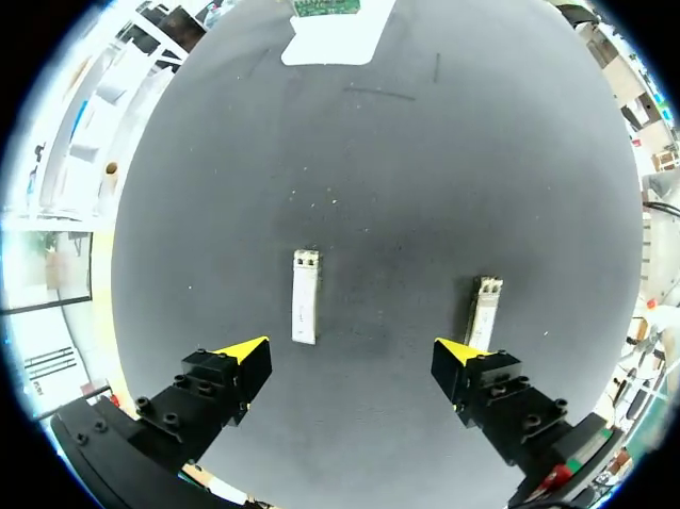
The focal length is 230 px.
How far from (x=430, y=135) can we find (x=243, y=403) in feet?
0.585

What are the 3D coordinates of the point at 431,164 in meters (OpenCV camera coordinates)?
(0.057, -0.057, 0.125)

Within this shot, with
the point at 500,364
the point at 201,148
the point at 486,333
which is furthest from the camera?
the point at 201,148

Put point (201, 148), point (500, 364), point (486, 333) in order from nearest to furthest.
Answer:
point (500, 364), point (486, 333), point (201, 148)

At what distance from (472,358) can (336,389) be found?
0.324 ft

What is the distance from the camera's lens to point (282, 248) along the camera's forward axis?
0.141 meters

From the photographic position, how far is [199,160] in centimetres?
15.7

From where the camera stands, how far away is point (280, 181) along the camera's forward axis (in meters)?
0.142

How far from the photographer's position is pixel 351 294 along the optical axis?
0.133 metres

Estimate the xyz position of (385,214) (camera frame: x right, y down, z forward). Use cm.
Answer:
(2.7, -2.4, 13.0)

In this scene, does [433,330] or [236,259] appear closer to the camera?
[433,330]

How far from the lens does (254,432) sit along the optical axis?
0.147 metres

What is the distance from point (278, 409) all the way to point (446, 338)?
0.449ft

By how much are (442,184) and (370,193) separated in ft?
0.151

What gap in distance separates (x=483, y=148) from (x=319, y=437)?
249mm

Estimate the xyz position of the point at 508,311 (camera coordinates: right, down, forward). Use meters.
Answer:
(0.112, 0.038, 0.114)

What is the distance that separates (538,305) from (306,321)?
0.532 feet

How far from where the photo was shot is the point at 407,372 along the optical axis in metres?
0.126

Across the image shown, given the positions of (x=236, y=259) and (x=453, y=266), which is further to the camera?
(x=236, y=259)

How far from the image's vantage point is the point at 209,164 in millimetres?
154

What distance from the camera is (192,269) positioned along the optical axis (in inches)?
6.14

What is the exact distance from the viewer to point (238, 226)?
0.484ft

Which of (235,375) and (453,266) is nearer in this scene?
(235,375)
